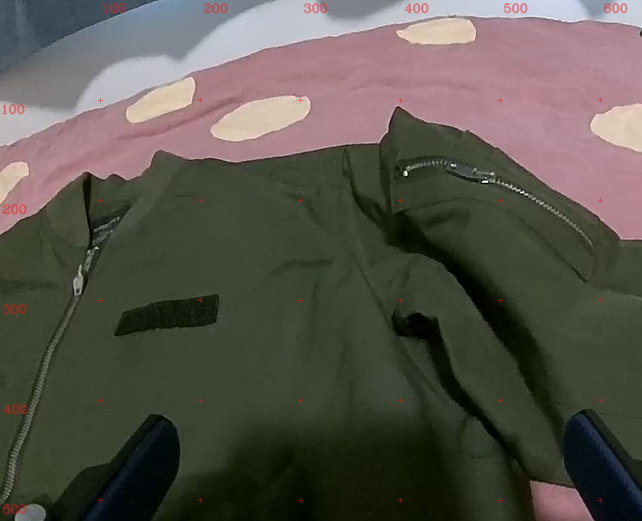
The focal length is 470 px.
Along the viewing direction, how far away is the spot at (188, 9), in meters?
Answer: 0.747 metres.
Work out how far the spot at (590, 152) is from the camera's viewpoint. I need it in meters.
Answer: 0.319 metres.
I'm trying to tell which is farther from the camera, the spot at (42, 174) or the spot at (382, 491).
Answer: The spot at (42, 174).
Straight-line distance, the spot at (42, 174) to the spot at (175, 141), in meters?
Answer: 0.202 metres.
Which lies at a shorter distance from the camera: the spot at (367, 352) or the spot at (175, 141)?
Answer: The spot at (367, 352).
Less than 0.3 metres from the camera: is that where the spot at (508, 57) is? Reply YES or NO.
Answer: NO.
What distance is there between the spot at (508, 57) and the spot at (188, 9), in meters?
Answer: 0.574 metres.
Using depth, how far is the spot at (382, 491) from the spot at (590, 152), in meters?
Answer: 0.301 metres.
